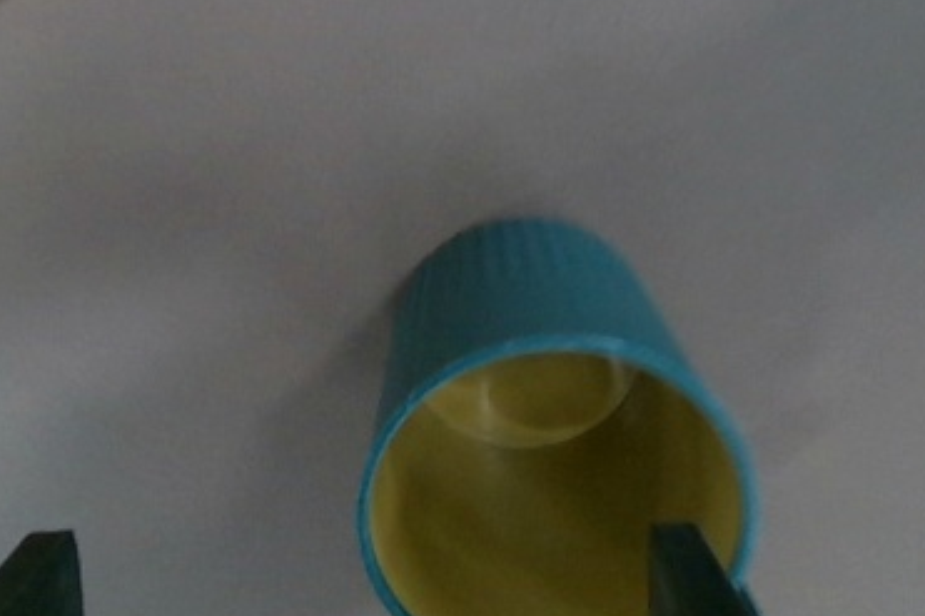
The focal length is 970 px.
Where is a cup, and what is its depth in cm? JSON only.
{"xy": [549, 425], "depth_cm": 27.6}
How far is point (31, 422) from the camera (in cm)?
29.3
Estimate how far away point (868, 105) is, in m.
0.269
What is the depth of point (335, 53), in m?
0.262
